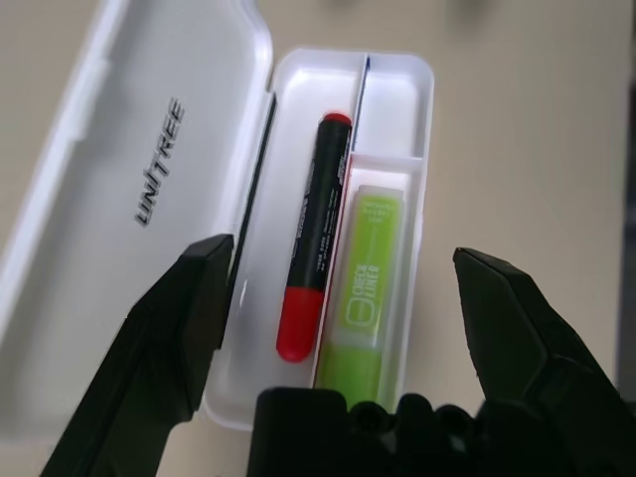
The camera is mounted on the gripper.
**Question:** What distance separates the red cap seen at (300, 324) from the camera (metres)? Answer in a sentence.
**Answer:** The distance between the lens and the red cap seen at (300, 324) is 0.178 metres.

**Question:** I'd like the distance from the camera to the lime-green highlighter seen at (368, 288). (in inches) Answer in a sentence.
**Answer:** The lime-green highlighter seen at (368, 288) lies at roughly 7.1 inches from the camera.

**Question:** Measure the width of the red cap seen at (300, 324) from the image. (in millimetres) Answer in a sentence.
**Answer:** To fit around the red cap seen at (300, 324), the fingers should spread 16 millimetres.

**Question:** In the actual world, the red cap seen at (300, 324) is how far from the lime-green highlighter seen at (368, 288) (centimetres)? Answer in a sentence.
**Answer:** Measured point to point, the red cap seen at (300, 324) and the lime-green highlighter seen at (368, 288) are 3.5 centimetres apart.

